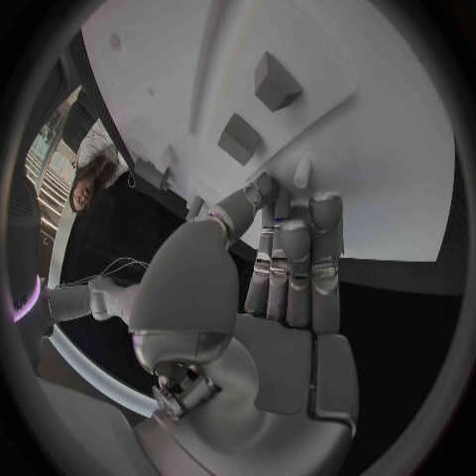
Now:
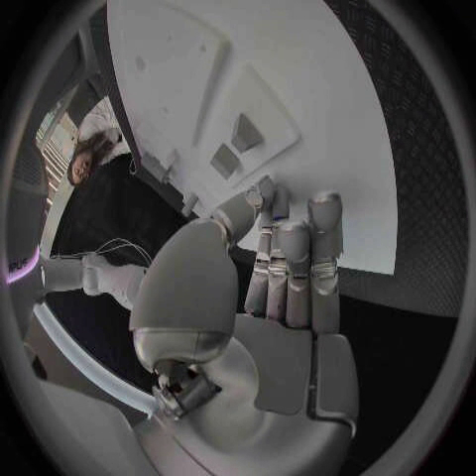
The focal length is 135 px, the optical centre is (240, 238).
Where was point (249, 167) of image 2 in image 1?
[274, 142]
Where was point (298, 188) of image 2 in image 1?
[341, 166]
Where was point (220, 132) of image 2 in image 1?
[227, 102]
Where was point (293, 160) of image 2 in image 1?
[337, 125]
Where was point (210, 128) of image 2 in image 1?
[214, 99]
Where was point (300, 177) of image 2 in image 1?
[345, 149]
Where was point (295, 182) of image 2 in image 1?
[336, 158]
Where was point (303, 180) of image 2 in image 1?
[349, 154]
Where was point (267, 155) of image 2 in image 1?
[303, 119]
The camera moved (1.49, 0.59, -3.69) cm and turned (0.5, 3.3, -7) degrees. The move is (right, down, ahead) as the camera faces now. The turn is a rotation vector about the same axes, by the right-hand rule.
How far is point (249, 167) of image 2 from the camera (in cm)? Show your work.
Match in image 1: (274, 142)
Lens distortion: too large to triangulate
Estimated depth ≈ 11.5 cm
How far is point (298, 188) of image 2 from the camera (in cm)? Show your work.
Match in image 1: (341, 166)
Lens distortion: too large to triangulate
Estimated depth ≈ 11.1 cm
